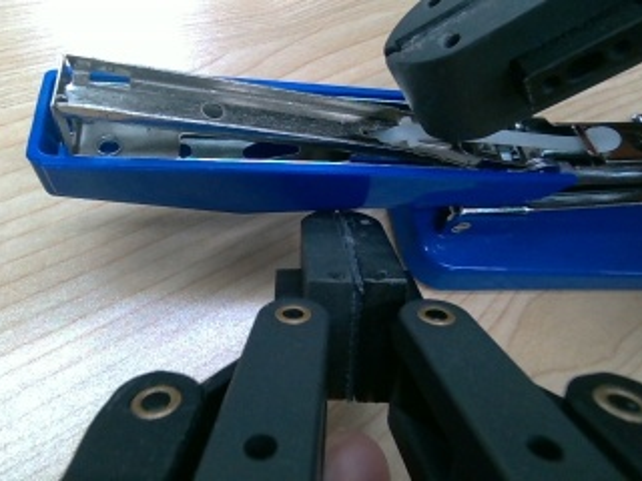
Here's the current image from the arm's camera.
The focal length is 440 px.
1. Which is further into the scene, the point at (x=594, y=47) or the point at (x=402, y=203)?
the point at (x=402, y=203)
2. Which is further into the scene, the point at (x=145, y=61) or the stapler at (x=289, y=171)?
the point at (x=145, y=61)
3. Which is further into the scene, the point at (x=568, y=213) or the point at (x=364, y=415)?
the point at (x=568, y=213)
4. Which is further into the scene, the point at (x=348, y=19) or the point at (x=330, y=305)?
the point at (x=348, y=19)
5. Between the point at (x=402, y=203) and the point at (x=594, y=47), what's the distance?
4.0 cm
